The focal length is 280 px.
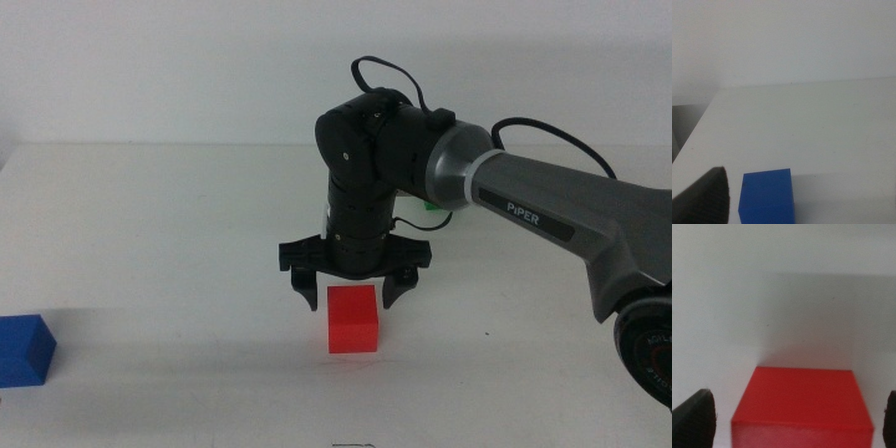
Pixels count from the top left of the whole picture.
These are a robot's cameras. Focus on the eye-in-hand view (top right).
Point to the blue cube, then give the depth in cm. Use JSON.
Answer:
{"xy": [766, 196], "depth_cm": 28.0}

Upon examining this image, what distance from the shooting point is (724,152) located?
1.475ft

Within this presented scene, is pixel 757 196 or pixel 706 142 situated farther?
pixel 706 142

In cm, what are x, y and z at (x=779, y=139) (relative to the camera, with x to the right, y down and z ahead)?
(-0.8, 4.5, 46.5)

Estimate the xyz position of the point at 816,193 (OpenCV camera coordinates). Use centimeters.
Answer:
(4.0, 10.0, 34.5)

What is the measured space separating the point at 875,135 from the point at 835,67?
9.44 inches

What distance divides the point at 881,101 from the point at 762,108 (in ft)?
0.780

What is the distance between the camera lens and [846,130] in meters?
0.462

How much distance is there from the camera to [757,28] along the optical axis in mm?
603

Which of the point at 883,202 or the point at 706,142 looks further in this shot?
the point at 706,142

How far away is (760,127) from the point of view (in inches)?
19.88

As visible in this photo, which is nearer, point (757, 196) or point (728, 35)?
point (757, 196)

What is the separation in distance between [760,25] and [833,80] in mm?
202

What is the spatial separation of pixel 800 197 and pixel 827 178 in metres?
0.047

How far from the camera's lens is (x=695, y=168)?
1.383ft

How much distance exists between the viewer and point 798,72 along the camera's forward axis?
645mm

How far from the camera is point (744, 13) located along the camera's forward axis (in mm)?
590

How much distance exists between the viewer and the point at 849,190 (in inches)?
13.43
